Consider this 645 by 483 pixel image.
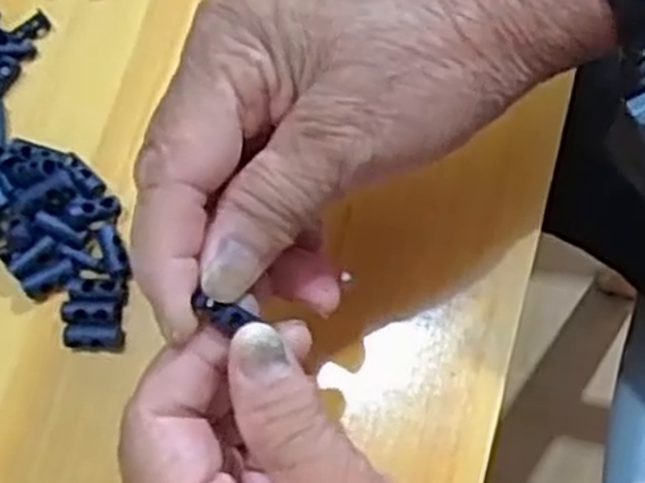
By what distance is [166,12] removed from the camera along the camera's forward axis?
14.87 inches

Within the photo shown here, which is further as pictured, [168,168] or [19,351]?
[19,351]

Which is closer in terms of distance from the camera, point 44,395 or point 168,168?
point 168,168

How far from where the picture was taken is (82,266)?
34.4 cm

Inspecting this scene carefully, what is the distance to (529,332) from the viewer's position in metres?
0.807

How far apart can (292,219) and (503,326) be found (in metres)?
0.098

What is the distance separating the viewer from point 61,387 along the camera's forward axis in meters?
0.338

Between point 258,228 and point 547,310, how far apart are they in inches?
23.15

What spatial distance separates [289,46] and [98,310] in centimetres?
12.9

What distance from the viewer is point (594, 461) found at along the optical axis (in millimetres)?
784

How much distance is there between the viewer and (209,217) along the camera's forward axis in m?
0.265

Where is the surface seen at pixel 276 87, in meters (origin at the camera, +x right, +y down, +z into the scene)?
(-0.012, -0.041, 0.258)

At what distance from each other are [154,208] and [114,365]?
0.100 m

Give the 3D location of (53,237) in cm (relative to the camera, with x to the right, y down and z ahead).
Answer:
(-9.3, -0.1, 34.8)

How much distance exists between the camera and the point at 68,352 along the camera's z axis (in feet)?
1.117

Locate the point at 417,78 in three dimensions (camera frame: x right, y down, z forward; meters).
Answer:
(0.026, -0.044, 0.256)

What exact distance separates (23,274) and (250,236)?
0.119 m

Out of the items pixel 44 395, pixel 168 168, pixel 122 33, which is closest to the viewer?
pixel 168 168

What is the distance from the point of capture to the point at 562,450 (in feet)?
2.581

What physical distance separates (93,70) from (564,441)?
0.560 meters

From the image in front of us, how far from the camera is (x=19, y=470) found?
33.1 centimetres

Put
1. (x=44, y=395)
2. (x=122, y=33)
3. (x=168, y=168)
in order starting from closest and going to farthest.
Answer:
(x=168, y=168), (x=44, y=395), (x=122, y=33)
